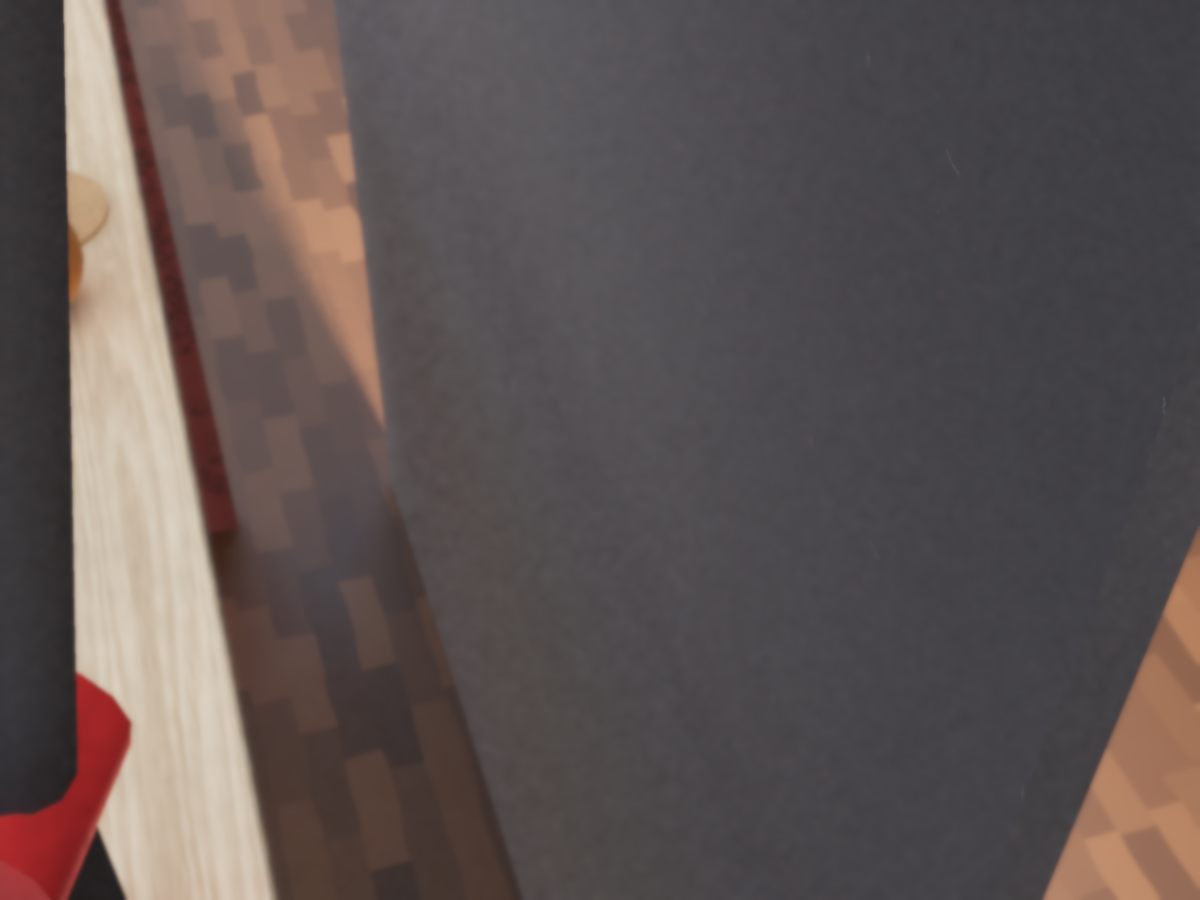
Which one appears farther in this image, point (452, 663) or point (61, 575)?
point (452, 663)

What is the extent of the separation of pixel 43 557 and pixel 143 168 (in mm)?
1126

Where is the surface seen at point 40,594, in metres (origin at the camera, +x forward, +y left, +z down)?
(0.364, 0.132, 0.034)

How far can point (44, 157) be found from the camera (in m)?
0.28

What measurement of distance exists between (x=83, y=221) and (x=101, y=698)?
0.55 metres

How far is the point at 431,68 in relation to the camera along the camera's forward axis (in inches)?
38.17

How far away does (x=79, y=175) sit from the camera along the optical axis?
0.98 m

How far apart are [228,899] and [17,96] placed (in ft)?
1.43

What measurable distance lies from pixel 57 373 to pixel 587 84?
35.2 cm

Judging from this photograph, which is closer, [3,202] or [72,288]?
[3,202]

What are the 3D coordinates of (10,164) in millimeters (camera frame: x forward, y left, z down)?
(273, 104, -51)

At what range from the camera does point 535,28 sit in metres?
0.69

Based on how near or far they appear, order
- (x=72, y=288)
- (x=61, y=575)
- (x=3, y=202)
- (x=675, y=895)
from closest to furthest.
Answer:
(x=3, y=202)
(x=61, y=575)
(x=675, y=895)
(x=72, y=288)

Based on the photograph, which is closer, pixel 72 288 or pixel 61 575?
pixel 61 575

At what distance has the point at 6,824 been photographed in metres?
0.42

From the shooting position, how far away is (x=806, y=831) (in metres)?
0.56

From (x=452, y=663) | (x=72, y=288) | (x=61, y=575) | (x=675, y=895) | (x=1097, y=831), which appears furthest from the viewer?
(x=452, y=663)

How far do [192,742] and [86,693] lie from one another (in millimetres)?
229

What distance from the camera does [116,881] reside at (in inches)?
19.55

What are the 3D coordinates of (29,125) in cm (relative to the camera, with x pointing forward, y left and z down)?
(27.1, 10.0, -5.7)

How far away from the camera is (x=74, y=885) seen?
0.47 metres

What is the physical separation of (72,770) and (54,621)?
80 mm

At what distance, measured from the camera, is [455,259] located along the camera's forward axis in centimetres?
103.5
